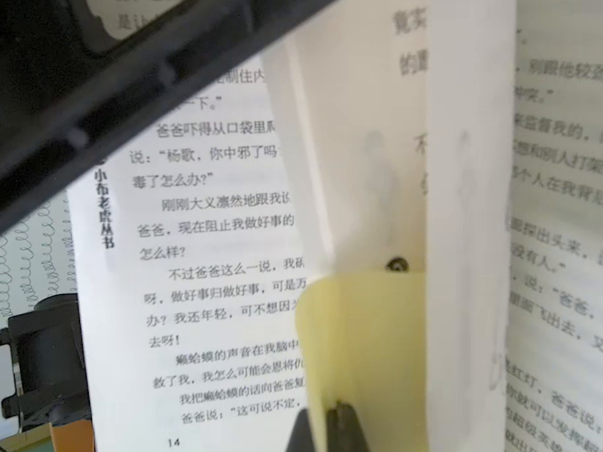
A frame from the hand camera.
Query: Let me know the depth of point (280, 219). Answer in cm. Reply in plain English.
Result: The distance between the lens and point (280, 219) is 17.1 centimetres.
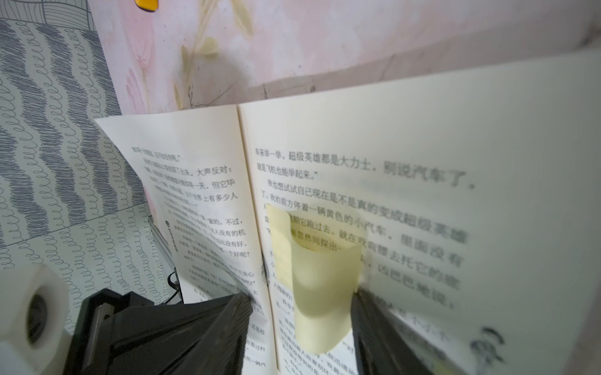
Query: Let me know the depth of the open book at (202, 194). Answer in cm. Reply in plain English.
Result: The distance between the lens and the open book at (202, 194) is 12.6 centimetres.
